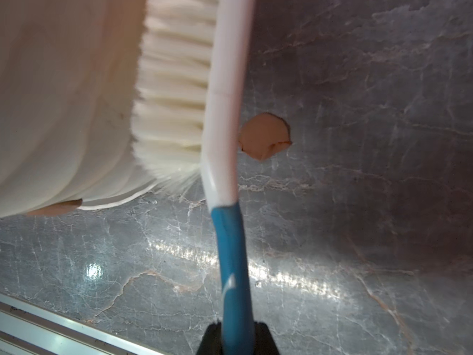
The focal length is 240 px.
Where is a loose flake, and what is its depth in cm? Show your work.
Location: (265, 135)
Opposite edges: (253, 117), (274, 155)
Span in pixels = √((274 - 253)² + (155 - 117)²) = 43 px
Real span ≈ 2.8 cm
Distance = focal length · real span / span in pixels = 240 · 2.8 / 43 = 15.6 cm
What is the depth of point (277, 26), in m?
0.158
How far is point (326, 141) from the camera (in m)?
0.158
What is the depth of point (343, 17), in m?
0.149
